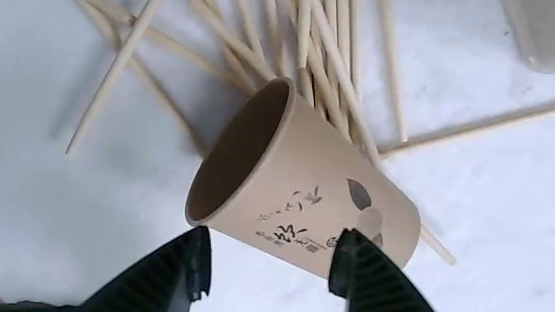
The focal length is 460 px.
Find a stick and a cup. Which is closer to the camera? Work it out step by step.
Stick: at (151, 8), depth ≈ 21.4 cm
Cup: at (282, 183), depth ≈ 16.2 cm
Compare the depths: 16.2 < 21.4
Closer: cup
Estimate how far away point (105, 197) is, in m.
0.237
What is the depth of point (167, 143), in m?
0.234
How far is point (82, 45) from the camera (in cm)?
21.9
